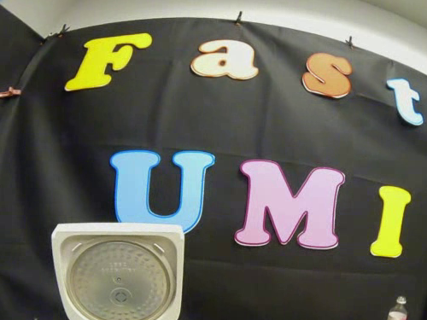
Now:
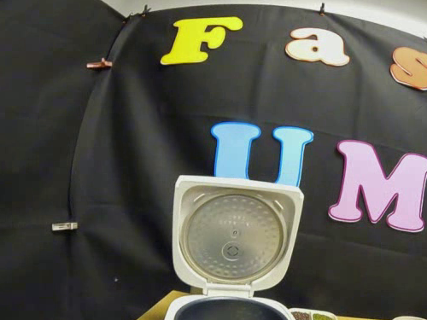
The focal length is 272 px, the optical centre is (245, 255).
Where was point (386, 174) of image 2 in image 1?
[293, 192]
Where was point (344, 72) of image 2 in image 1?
[251, 86]
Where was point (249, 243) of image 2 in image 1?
[137, 288]
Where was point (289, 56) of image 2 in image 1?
[195, 73]
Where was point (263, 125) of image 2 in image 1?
[163, 151]
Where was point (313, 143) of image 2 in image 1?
[215, 167]
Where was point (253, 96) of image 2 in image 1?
[153, 120]
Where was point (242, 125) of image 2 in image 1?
[141, 152]
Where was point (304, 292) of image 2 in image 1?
[222, 319]
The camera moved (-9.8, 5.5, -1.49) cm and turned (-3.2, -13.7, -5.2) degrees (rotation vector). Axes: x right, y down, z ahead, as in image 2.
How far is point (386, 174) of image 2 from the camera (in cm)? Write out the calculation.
In image 1: (293, 192)
Lens distortion: too large to triangulate
Depth by eye ≈ 78.3 cm
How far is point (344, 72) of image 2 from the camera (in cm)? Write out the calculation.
In image 1: (251, 86)
Lens distortion: too large to triangulate
Depth by eye ≈ 70.6 cm
